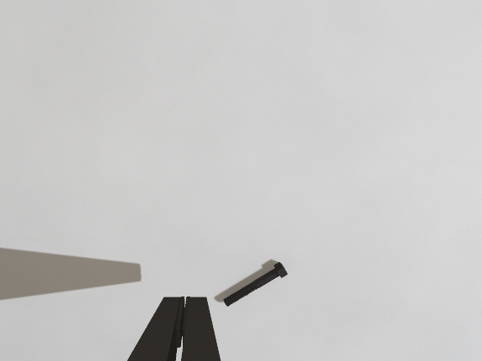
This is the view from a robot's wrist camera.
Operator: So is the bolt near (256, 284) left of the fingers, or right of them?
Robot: right
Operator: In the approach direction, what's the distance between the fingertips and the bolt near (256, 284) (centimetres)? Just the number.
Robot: 2.4
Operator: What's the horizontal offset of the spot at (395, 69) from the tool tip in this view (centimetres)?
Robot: right 8.2
